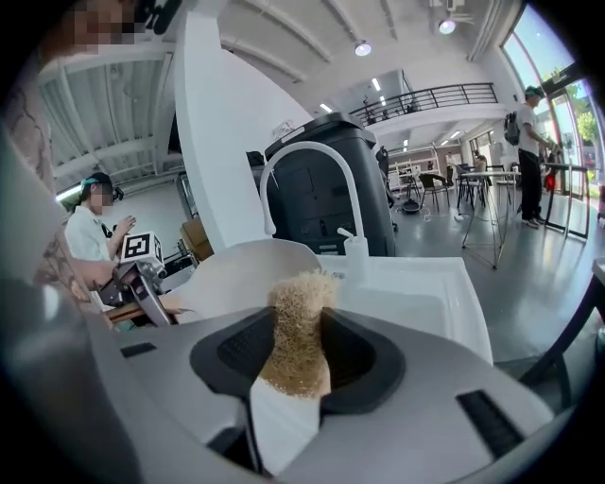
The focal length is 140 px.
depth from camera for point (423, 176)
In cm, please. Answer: About 211.0 cm
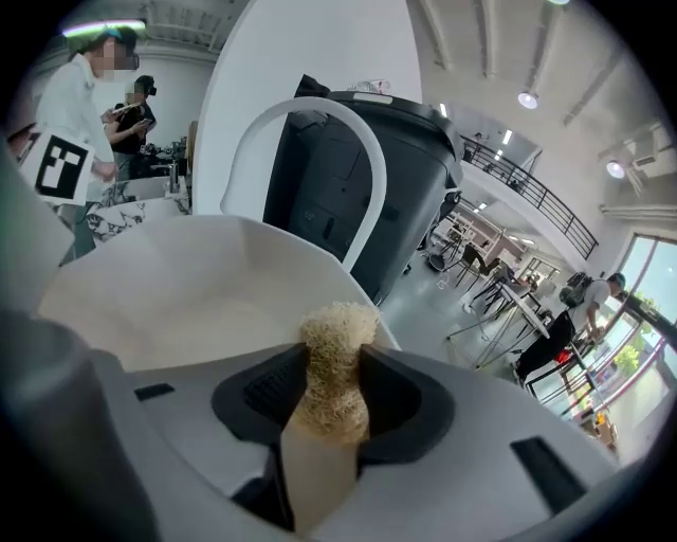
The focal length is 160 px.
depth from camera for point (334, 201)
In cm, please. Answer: About 56.1 cm
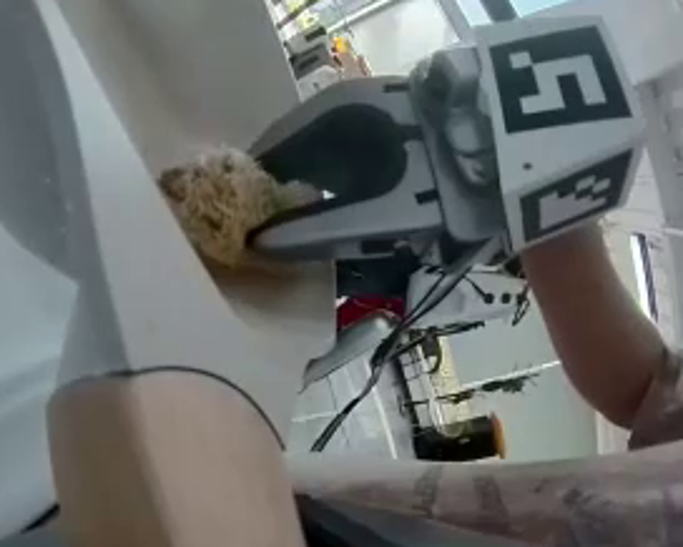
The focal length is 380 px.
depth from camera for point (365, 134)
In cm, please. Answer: About 21.8 cm
